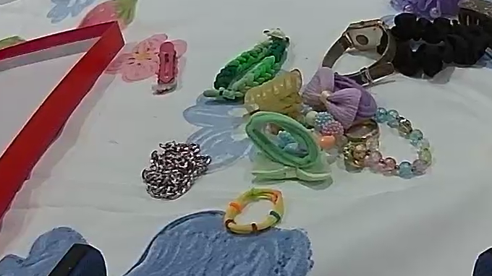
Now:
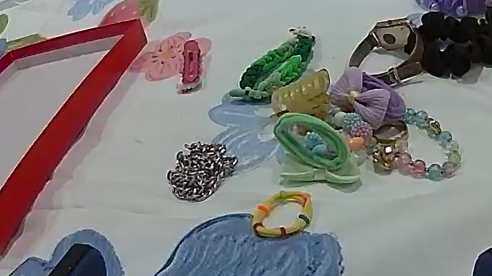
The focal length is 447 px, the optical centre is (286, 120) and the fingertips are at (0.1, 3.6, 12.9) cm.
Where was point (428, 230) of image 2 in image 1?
[397, 226]
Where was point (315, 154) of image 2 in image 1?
[286, 152]
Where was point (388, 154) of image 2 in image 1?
[359, 152]
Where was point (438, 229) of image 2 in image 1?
[408, 225]
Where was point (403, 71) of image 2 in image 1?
[374, 71]
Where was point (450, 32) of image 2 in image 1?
[422, 33]
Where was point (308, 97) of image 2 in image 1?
[280, 96]
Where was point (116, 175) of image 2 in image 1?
[91, 174]
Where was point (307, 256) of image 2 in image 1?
[277, 251]
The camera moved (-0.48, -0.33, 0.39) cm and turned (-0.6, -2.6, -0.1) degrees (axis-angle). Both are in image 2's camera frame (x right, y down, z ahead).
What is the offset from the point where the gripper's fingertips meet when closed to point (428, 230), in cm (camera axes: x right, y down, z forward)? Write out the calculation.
Match in image 1: (397, 226)
Lens distortion: too large to triangulate
Depth by eye ~ 20.0 cm
Right of the camera ~ 6.7 cm
Down from the camera ~ 5.3 cm
Offset = (right, down, depth) - fingertips = (6.7, 5.3, 20.0) - (0.1, 3.6, 12.9) = (6.6, 1.7, 7.1) cm
Between the fingers? no
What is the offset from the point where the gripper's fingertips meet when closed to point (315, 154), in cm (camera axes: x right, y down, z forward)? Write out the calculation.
Match in image 1: (286, 152)
Lens distortion: small
With the camera's turn undone = (286, 152) rotated by (0.6, 2.6, 0.1) degrees = (306, 147)
Shift in x = 306 - 315 = -9 px, too small to triangulate
Depth by eye ~ 25.3 cm
Right of the camera = (x - centre x) * depth / focal length = (315 - 286) * 25.3 / 447 = 1.6 cm
Down from the camera = (y - centre y) * depth / focal length = (154 - 120) * 25.3 / 447 = 1.9 cm
Offset = (right, down, depth) - fingertips = (1.6, 1.9, 25.3) - (0.1, 3.6, 12.9) = (1.5, -1.7, 12.4) cm
Between the fingers? no
